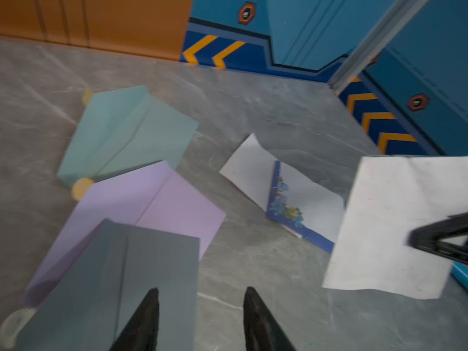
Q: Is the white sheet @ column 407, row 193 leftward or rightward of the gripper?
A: Right.
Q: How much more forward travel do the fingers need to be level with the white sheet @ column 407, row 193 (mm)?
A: Around 63 mm.
